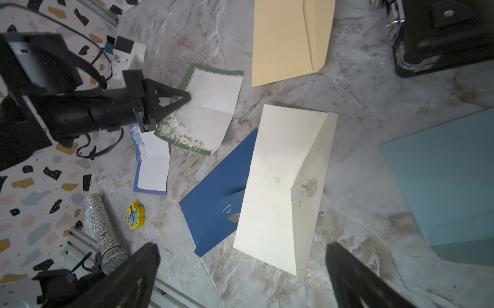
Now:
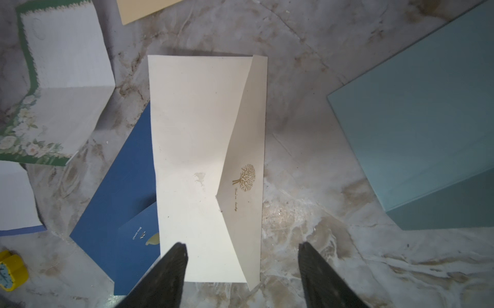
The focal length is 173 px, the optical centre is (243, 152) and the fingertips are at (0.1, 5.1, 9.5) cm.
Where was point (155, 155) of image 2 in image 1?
[253, 159]
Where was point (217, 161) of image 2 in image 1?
[291, 172]
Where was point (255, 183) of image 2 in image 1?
[315, 194]
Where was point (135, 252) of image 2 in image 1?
[219, 224]
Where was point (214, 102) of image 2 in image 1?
[297, 135]
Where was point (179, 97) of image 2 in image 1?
[276, 129]
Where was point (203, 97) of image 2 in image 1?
[291, 131]
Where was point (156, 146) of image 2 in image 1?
[255, 154]
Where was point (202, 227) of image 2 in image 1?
[271, 216]
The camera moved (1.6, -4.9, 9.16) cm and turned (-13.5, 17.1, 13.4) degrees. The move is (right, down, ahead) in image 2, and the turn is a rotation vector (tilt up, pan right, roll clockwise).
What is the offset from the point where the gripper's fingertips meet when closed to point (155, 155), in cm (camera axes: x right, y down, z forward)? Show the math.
Same point in image 1: (253, 159)
Lens distortion: small
Corrected for the turn = (253, 159) rotated by (13.5, -17.1, -13.4) degrees = (197, 121)
Disparity in x = 197 - 155 = 42 px
Pixels from centre = 197 - 243 = -46 px
Depth = (focal length * move right - pixels from centre * move ahead) / disparity = (173 * 1.6 - (-46) * 9.16) / 42 = (276.8 - (-421.36)) / 42 = 698.16 / 42 = 16.6 cm
Right of the camera = (x - centre x) * depth / focal length = (155 - 243) * 16.6 / 173 = -8.4 cm
Down from the camera = (y - centre y) * depth / focal length = (155 - 152) * 16.6 / 173 = 0.3 cm
From the fingertips = (right, down, depth) - fingertips = (-8.4, 0.3, 16.6) - (0.1, 5.1, 9.5) = (-8.5, -4.8, 7.1) cm
Between the fingers? no
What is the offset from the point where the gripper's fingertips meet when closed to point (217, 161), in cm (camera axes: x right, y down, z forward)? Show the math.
Same point in image 1: (291, 172)
Lens distortion: small
Corrected for the turn = (291, 172) rotated by (13.5, -17.1, -13.4) degrees = (237, 126)
Disparity in y = 126 - 161 = -35 px
Pixels from centre = 126 - 152 = -26 px
Depth = (focal length * move down - pixels from centre * move ahead) / disparity = (173 * (-4.9) - (-26) * 9.16) / (-35) = (-847.7 - (-238.16)) / (-35) = -609.54 / (-35) = 17.4 cm
Right of the camera = (x - centre x) * depth / focal length = (217 - 243) * 17.4 / 173 = -2.6 cm
Down from the camera = (y - centre y) * depth / focal length = (161 - 152) * 17.4 / 173 = 0.9 cm
From the fingertips = (right, down, depth) - fingertips = (-2.6, 0.9, 17.4) - (0.1, 5.1, 9.5) = (-2.7, -4.2, 7.9) cm
Between the fingers? no
